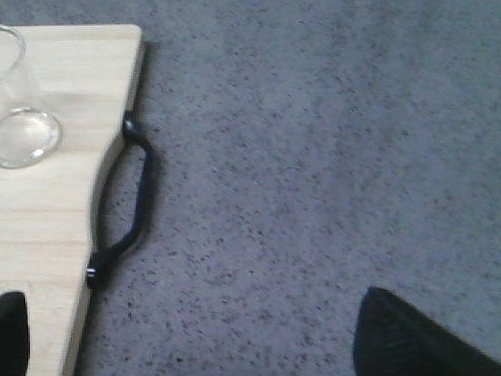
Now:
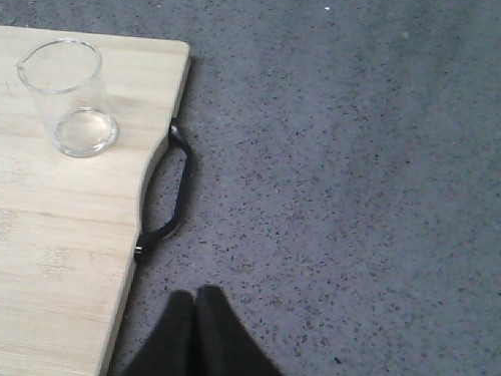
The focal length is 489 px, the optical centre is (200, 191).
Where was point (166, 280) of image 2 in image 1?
[130, 305]
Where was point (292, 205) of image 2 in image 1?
[275, 197]
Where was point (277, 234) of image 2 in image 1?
[259, 233]
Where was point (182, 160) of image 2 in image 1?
[142, 159]
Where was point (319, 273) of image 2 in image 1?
[314, 275]
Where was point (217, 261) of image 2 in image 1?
[191, 274]
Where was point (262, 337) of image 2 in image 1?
[252, 362]
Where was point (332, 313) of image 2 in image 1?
[334, 322]
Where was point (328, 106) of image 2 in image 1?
[306, 81]
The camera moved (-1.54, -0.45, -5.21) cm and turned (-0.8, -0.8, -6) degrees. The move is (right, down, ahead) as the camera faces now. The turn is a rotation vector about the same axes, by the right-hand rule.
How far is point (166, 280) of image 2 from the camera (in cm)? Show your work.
Same point in image 1: (130, 305)
Lens distortion: small
Corrected for the turn = (130, 305) rotated by (0.8, 0.8, 6) degrees = (126, 290)
Disparity in x = 126 - 166 = -40 px
Pixels from centre = 126 - 200 = -74 px
Depth = (focal length * move right - pixels from centre * move ahead) / disparity = (489 * (-1.54) - (-74) * (-5.21)) / (-40) = (-753.06 - 385.54) / (-40) = -1138.6 / (-40) = 28.5 cm
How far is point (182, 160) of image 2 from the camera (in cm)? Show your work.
Same point in image 1: (142, 159)
Lens distortion: small
Corrected for the turn = (142, 159) rotated by (0.8, 0.8, 6) degrees = (153, 147)
Disparity in x = 153 - 182 = -29 px
Pixels from centre = 153 - 200 = -47 px
Depth = (focal length * move right - pixels from centre * move ahead) / disparity = (489 * (-1.54) - (-47) * (-5.21)) / (-29) = (-753.06 - 244.87) / (-29) = -997.93 / (-29) = 34.4 cm
